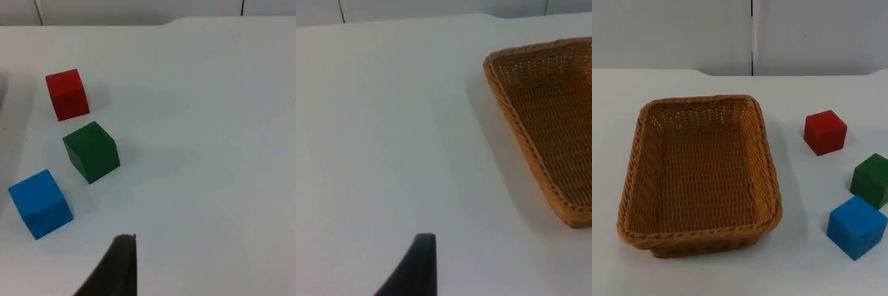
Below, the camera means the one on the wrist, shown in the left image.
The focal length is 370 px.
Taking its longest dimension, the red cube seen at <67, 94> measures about 7 centimeters.
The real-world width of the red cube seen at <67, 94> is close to 5 centimeters.
